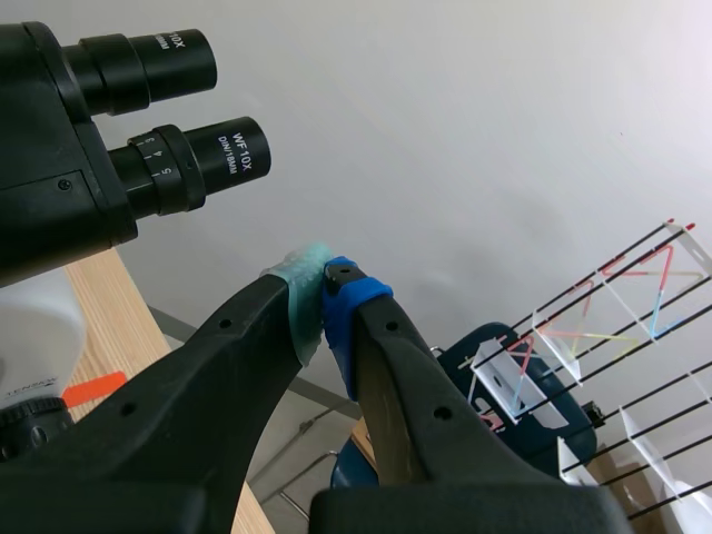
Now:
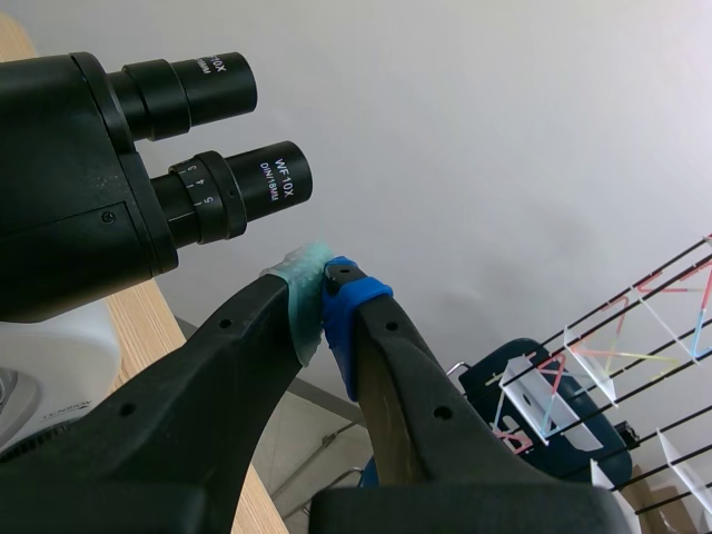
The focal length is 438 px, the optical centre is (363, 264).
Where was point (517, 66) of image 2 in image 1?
[487, 54]
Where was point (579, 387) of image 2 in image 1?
[547, 368]
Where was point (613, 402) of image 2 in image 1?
[578, 381]
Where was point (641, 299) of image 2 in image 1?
[604, 282]
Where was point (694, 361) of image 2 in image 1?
[653, 340]
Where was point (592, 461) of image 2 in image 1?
[559, 438]
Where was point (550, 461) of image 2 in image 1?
[519, 439]
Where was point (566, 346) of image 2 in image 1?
[534, 328]
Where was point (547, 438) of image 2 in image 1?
[517, 418]
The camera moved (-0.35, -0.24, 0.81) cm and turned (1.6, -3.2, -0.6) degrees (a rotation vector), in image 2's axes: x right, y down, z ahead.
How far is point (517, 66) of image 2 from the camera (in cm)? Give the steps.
Match in image 1: (487, 54)
Lens distortion: small
Without the rotation = (487, 54) rotated by (-1.6, 3.2, 0.6) degrees = (514, 67)
Parallax in x = 514 - 517 = -3 px, too small to triangulate
Estimated depth ≈ 89.0 cm
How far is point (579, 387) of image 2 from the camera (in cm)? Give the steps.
Match in image 1: (547, 368)
Lens distortion: small
Without the rotation = (547, 368) rotated by (-1.6, 3.2, 0.6) degrees = (577, 386)
Parallax in x = 577 - 579 = -2 px, too small to triangulate
Estimated depth ≈ 108.5 cm
